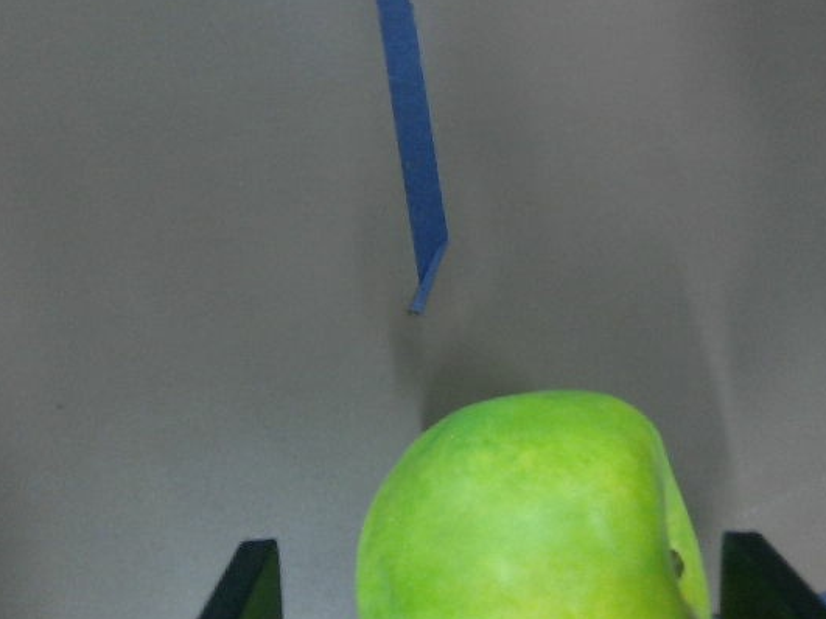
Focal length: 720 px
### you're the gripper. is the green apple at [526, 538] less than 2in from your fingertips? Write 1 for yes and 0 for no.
1

